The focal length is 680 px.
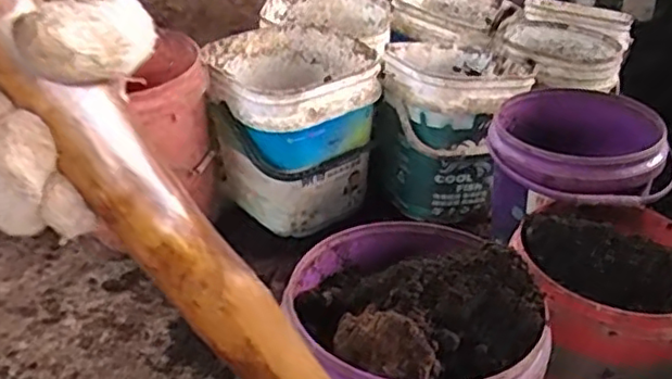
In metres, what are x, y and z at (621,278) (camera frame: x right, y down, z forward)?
(0.387, 0.120, 0.894)

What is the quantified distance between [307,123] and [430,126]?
257 millimetres

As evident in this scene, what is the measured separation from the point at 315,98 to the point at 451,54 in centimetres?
48.5

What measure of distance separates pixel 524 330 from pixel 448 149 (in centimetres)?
71.2

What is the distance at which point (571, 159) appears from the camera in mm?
1108

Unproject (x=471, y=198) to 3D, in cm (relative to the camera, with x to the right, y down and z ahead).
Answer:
(30.1, 1.9, 148.9)

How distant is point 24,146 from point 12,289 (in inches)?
46.14

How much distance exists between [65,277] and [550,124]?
3.229 ft

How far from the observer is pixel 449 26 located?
5.460 feet

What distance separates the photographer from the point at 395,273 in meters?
0.807

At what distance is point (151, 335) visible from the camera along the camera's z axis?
3.996 ft

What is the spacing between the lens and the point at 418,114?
4.561 feet

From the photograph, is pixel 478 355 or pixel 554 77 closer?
pixel 478 355

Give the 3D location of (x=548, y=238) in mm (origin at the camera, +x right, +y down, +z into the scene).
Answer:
(303, 69, 948)

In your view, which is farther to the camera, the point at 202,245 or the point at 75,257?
the point at 75,257

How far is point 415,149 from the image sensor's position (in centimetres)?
142.1

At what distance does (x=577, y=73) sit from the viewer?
1.475 metres

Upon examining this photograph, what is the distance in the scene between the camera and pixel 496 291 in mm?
771

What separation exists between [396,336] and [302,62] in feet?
3.174

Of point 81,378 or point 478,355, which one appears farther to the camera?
point 81,378

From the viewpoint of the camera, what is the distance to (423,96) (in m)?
1.372

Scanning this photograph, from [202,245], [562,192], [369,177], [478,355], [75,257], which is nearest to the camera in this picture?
[202,245]

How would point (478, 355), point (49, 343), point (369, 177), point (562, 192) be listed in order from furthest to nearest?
point (369, 177) > point (49, 343) > point (562, 192) > point (478, 355)
